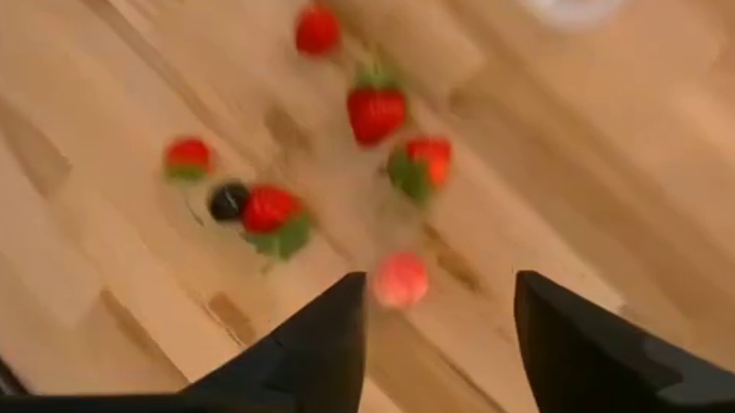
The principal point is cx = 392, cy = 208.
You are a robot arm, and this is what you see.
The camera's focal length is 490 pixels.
If the camera's axes are x right, y down, z forward, what are the coordinates of the dark cherry relative to the camera, in m? Answer: -0.095, -0.009, 0.279
